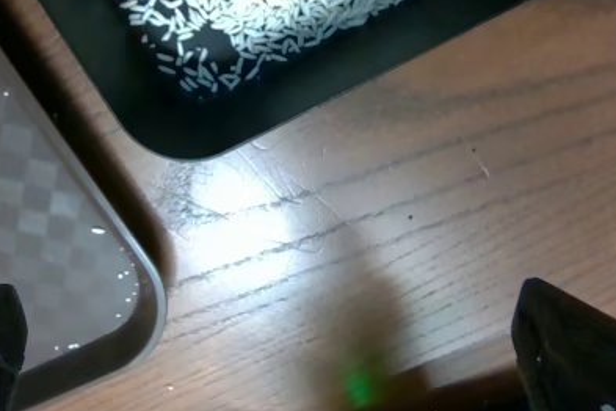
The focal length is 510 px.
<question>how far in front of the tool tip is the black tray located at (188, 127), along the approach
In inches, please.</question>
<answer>Along the tool axis, the black tray located at (188, 127) sits beyond the tool tip by 4.2 inches.</answer>
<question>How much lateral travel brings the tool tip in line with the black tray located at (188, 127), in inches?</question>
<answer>The side offset from the fingertips to the black tray located at (188, 127) works out to 1.1 inches to the left.</answer>
